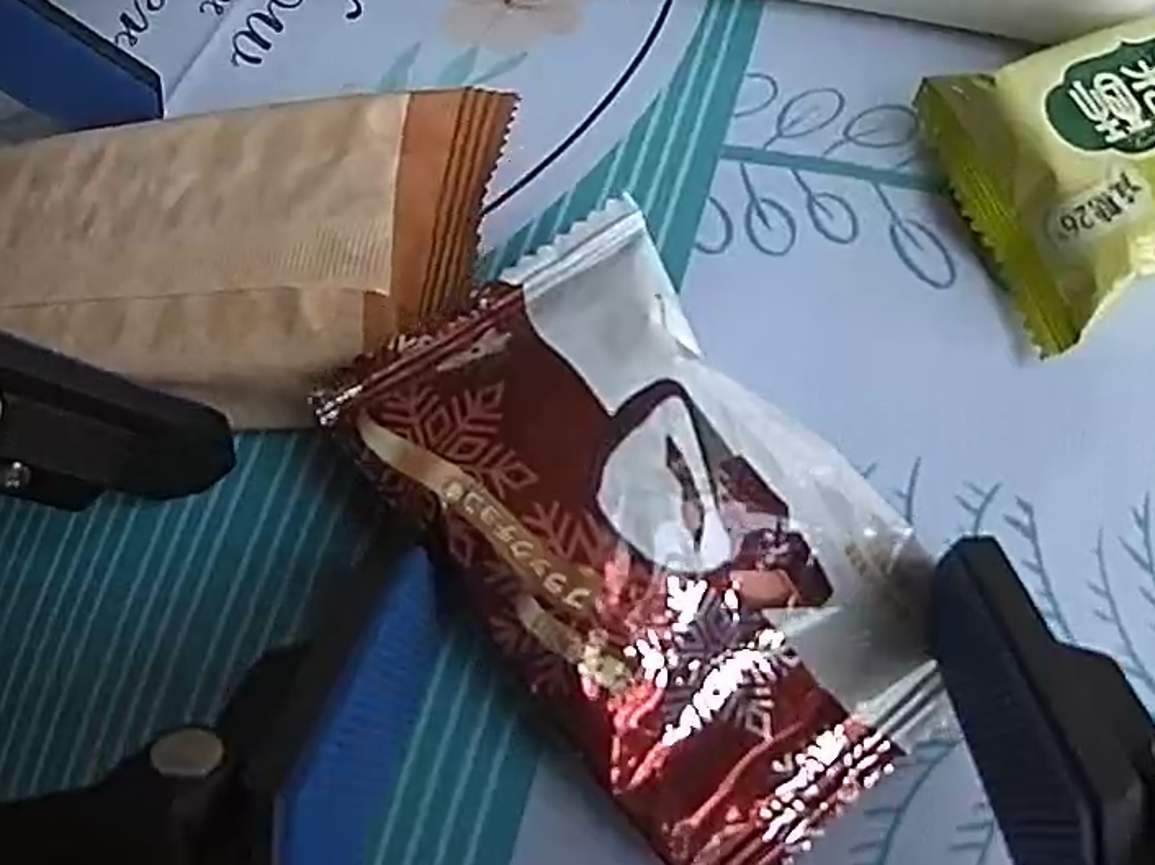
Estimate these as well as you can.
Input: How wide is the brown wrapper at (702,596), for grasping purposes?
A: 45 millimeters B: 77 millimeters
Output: A
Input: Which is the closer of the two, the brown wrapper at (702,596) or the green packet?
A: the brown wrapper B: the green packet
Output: A
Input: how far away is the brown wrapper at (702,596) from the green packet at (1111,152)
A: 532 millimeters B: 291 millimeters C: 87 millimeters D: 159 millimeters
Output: C
